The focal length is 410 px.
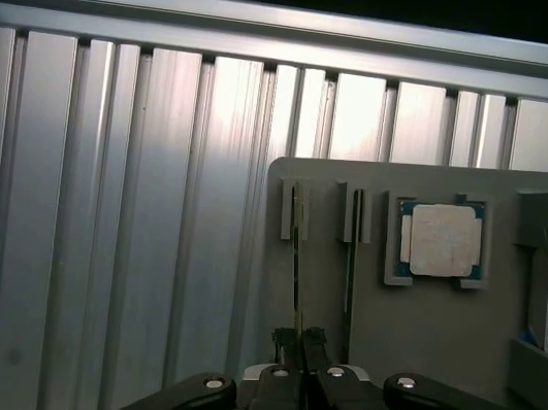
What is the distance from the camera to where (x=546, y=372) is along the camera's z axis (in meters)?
0.22

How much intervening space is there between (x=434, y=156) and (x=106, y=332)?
0.24 m

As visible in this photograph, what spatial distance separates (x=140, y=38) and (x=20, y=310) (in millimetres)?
192

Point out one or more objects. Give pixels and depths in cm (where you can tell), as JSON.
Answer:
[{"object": "ram", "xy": [298, 261]}, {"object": "grey holder", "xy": [412, 352], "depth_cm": 25.5}, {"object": "processor chip", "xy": [443, 239], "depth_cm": 24.4}]

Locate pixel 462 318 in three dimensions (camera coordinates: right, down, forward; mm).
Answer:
(121, 73, 256)

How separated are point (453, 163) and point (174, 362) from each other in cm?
22.3

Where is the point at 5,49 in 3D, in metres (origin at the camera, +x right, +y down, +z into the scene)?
(-0.171, -0.099, 0.260)

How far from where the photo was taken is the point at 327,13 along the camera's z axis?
0.863 ft

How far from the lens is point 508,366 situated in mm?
256

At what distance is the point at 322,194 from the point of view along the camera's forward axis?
0.26 m

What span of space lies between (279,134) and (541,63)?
0.18 metres

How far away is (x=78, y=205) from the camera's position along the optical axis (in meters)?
0.26

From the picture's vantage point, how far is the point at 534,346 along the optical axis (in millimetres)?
240

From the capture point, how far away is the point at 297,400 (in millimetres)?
91

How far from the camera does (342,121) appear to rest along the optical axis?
264 mm
